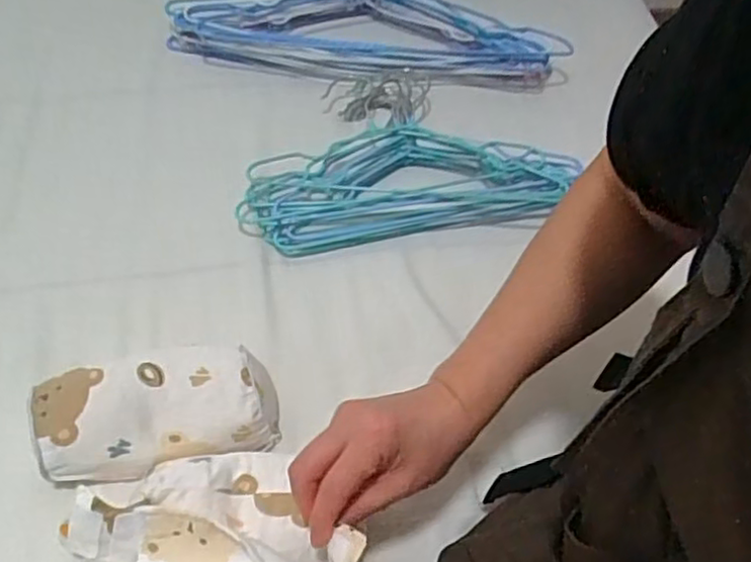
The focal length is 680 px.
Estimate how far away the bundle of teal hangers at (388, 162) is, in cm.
67.3
